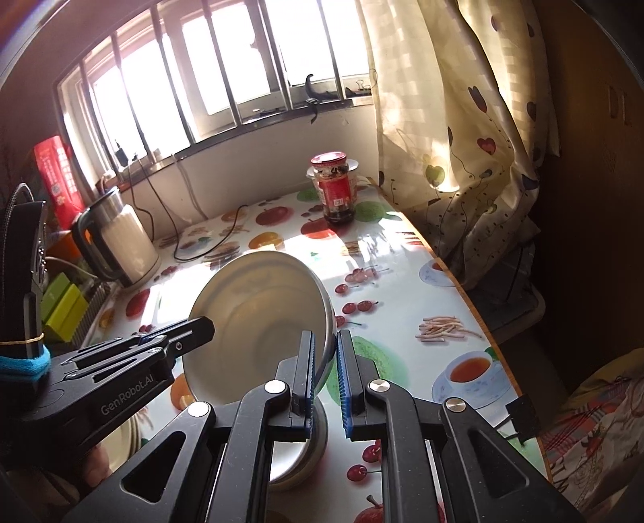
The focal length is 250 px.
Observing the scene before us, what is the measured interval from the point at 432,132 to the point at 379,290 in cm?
34.9

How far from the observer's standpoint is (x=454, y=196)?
18.92 inches

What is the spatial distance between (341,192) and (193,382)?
391 millimetres

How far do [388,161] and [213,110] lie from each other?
0.511 m

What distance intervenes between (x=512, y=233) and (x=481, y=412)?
1.410ft

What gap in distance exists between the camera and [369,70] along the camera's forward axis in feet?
1.366

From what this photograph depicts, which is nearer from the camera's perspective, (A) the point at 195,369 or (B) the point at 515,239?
(A) the point at 195,369

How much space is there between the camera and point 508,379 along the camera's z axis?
19.5 cm

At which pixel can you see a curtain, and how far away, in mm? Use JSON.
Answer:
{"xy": [454, 121], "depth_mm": 435}

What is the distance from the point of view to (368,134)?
1.950ft

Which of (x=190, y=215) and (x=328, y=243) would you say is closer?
(x=328, y=243)

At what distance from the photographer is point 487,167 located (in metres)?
0.440

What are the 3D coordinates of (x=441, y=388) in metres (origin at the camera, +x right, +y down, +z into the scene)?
(0.125, 0.121, 0.217)

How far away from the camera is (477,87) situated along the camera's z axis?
30.3 cm

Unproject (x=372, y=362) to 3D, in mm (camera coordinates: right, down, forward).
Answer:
(21, 36, 94)

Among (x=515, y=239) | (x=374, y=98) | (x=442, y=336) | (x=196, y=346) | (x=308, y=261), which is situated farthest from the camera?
(x=515, y=239)

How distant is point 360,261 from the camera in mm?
389

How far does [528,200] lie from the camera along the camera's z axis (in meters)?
0.379
